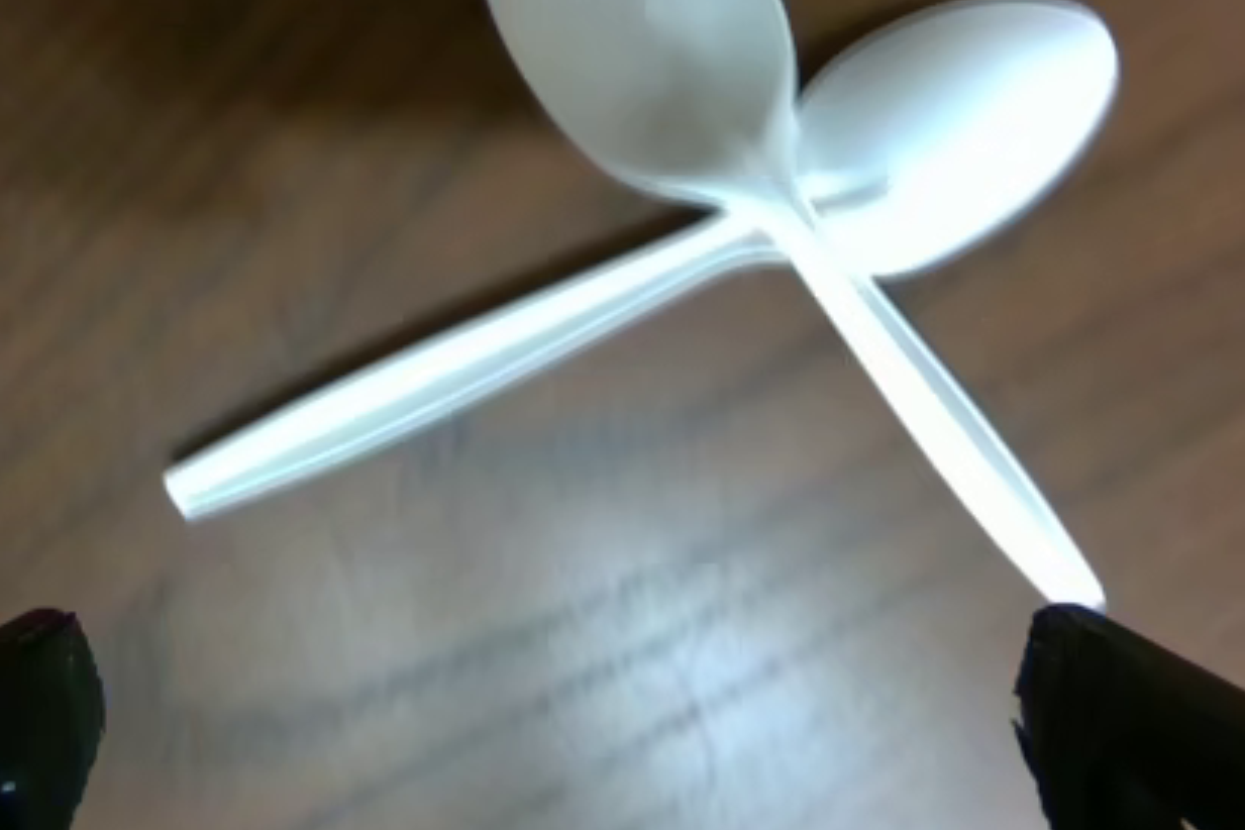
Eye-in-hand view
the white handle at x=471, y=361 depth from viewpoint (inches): 6
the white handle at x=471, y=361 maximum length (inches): 4
